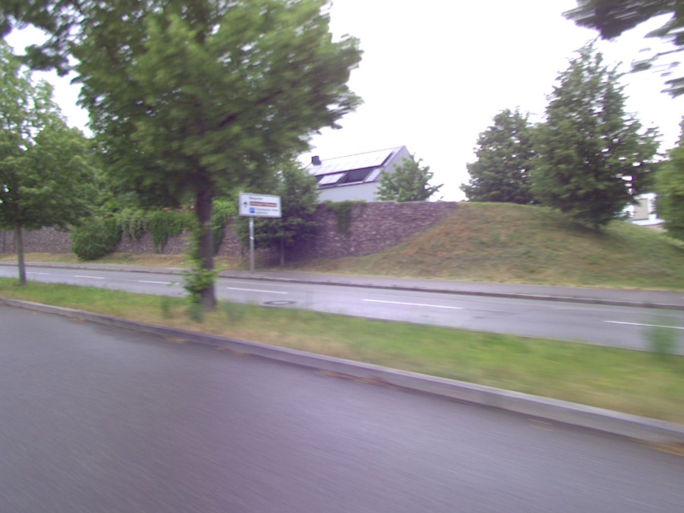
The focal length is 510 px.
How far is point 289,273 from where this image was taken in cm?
2496

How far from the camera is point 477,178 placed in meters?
30.9

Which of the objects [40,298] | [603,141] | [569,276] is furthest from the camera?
[603,141]

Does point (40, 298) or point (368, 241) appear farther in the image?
point (368, 241)

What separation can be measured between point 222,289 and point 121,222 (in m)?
32.7

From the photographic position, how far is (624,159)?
69.9 feet

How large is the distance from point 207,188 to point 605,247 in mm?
18236

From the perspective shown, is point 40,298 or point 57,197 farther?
point 57,197

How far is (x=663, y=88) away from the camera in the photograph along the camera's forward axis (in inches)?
185

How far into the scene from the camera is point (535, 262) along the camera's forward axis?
2038cm

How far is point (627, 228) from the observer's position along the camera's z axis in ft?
89.9

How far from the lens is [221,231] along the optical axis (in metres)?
33.1

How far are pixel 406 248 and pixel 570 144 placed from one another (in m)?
8.43

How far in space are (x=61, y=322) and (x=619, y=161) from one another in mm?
20795

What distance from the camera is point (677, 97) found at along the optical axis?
4.83 m

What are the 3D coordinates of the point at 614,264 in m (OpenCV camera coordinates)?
(10.98, 0.30, 20.10)

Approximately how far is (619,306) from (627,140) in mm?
13738

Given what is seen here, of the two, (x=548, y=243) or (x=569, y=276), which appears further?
(x=548, y=243)

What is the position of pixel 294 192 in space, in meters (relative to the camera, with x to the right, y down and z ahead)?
(-2.52, -3.33, 27.01)

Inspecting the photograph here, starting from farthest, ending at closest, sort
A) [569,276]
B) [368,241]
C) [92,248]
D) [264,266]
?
[92,248], [264,266], [368,241], [569,276]

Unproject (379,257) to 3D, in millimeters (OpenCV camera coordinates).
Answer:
(1817, 55, 24550)

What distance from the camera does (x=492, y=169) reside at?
29964 mm

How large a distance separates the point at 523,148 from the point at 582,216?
7523mm
